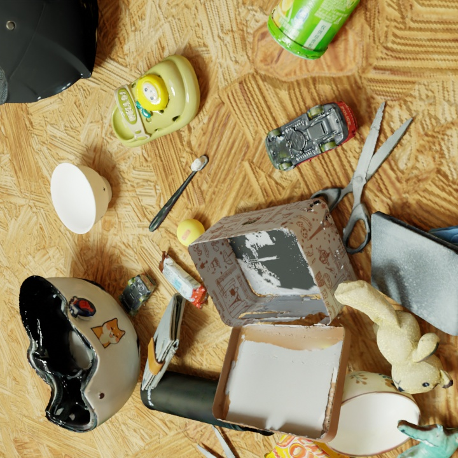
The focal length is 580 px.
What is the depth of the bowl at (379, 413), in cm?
68.5
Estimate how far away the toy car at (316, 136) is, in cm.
65.7
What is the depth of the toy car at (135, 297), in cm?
96.9
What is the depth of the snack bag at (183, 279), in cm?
88.9
